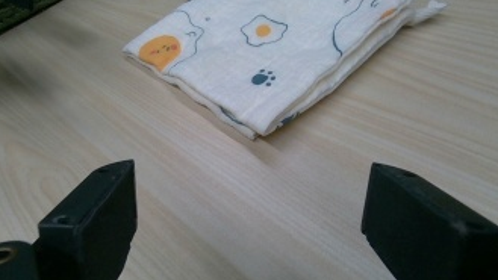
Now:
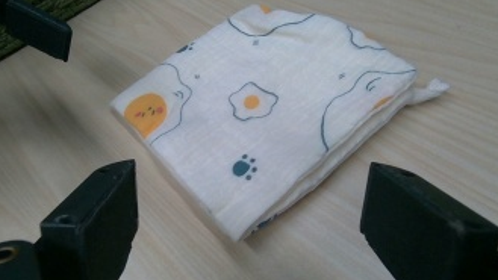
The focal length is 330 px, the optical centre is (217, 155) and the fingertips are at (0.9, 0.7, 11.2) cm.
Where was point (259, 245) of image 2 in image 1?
[283, 144]
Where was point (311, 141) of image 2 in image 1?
[324, 51]
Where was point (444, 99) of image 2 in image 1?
[441, 19]
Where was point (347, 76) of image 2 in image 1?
out of view
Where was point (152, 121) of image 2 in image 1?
[167, 56]
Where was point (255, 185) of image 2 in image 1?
[275, 88]
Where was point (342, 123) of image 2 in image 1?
[353, 32]
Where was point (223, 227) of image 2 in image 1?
[249, 122]
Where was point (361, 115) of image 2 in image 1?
[369, 24]
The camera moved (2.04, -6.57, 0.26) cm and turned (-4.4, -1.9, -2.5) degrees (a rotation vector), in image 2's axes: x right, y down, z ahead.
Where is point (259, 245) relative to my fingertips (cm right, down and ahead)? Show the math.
Match in image 1: (283, 144)
Lens distortion: small
Without the rotation = (283, 144) rotated by (4.4, 1.9, 2.5) degrees = (296, 122)
Parallax in y = 122 - 245 = -123 px
Pixels from centre = 122 - 155 = -33 px
Depth = (focal length * move down - pixels from centre * move ahead) / parallax = (330 * (-6.57) - (-33) * 0.26) / (-123) = (-2168.1 - (-8.58)) / (-123) = -2159.52 / (-123) = 17.6 cm
Right of the camera = (x - centre x) * depth / focal length = (259 - 217) * 17.6 / 330 = 2.2 cm
Down from the camera = (y - centre y) * depth / focal length = (245 - 155) * 17.6 / 330 = 4.8 cm
Offset = (right, down, depth) - fingertips = (2.2, 4.8, 17.6) - (0.9, 0.7, 11.2) = (1.3, 4.1, 6.4) cm
Between the fingers? no
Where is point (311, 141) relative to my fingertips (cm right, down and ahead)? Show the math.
Match in image 1: (324, 51)
Lens distortion: small
Without the rotation = (324, 51) rotated by (4.4, 1.9, 2.5) degrees = (345, 26)
Parallax in y = 26 - 141 = -115 px
Pixels from centre = 26 - 155 = -129 px
Depth = (focal length * move down - pixels from centre * move ahead) / parallax = (330 * (-6.57) - (-129) * 0.26) / (-115) = (-2168.1 - (-33.54)) / (-115) = -2134.56 / (-115) = 18.6 cm
Right of the camera = (x - centre x) * depth / focal length = (311 - 217) * 18.6 / 330 = 5.3 cm
Down from the camera = (y - centre y) * depth / focal length = (141 - 155) * 18.6 / 330 = -0.8 cm
Offset = (right, down, depth) - fingertips = (5.3, -0.8, 18.6) - (0.9, 0.7, 11.2) = (4.4, -1.5, 7.4) cm
Between the fingers? no
